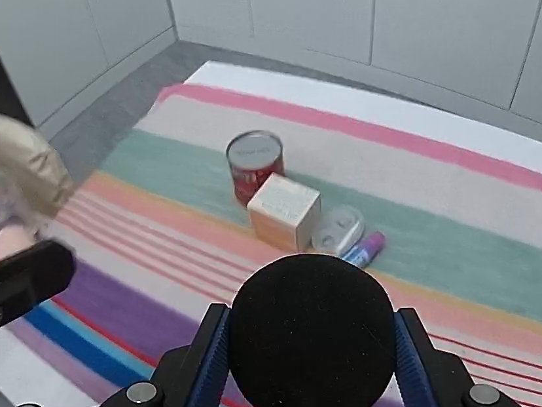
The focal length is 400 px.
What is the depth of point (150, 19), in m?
1.433
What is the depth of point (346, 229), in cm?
38.3
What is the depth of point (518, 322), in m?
0.325
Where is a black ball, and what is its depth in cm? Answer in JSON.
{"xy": [311, 324], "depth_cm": 11.5}
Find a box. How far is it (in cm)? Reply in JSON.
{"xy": [285, 209], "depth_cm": 35.0}
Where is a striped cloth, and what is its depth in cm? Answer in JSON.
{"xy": [478, 232], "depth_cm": 38.8}
